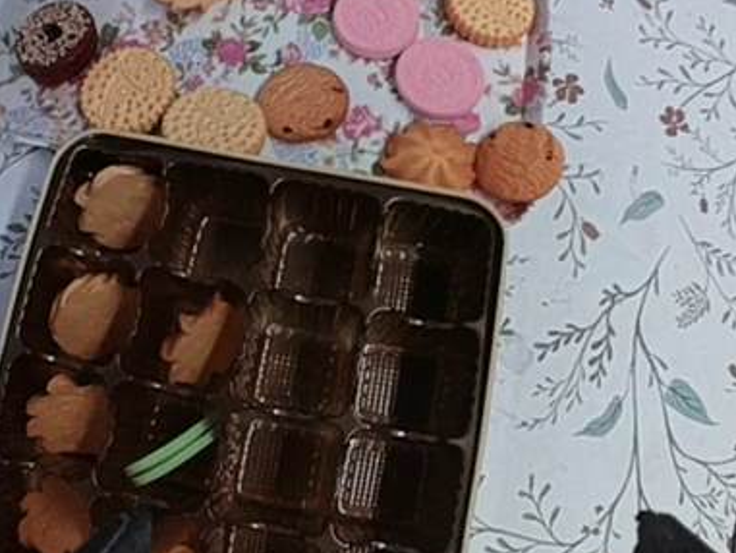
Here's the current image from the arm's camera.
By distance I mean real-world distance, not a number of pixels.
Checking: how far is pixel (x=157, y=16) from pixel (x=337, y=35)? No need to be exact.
96 mm
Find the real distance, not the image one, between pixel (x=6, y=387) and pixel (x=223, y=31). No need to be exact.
199 mm
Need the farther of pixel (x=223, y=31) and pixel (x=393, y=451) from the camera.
Pixel (x=223, y=31)
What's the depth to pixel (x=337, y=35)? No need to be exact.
312 mm
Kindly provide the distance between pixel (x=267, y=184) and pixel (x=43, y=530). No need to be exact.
164 mm
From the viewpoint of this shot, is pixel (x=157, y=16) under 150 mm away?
No
